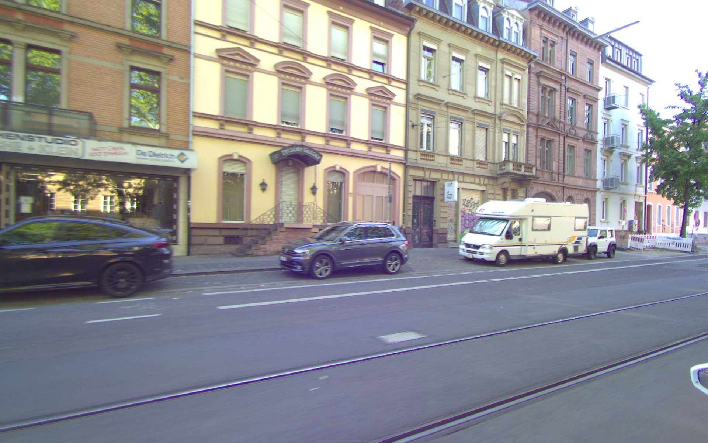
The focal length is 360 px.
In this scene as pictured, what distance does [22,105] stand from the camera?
36.0ft

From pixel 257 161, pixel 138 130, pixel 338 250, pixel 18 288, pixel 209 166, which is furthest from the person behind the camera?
pixel 257 161

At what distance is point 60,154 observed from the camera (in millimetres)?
11047

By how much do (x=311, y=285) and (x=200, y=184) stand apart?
8.16 meters

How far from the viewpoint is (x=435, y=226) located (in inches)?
848

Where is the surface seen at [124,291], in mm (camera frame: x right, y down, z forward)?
(-5164, 1442, 8075)

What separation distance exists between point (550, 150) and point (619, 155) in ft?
37.1

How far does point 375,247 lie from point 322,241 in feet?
6.30

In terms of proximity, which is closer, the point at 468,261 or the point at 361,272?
the point at 361,272

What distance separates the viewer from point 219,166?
15.2 meters

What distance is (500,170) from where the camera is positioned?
23368mm

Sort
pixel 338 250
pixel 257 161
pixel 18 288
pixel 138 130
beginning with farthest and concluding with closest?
pixel 257 161, pixel 138 130, pixel 338 250, pixel 18 288

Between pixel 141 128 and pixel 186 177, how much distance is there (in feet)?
7.67

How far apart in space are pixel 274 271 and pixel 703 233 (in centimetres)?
5683

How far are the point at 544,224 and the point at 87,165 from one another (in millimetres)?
18558

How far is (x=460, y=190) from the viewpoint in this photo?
75.3 feet

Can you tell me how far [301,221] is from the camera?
51.5 ft

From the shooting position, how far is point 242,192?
52.0 feet

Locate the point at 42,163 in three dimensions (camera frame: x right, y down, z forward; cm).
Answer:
(-1057, -195, 1220)

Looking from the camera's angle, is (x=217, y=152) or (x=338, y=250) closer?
(x=338, y=250)

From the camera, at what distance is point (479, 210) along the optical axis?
54.4 feet

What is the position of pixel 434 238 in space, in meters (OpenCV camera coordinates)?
(4.65, 0.81, 21.59)

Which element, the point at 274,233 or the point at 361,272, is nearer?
the point at 361,272
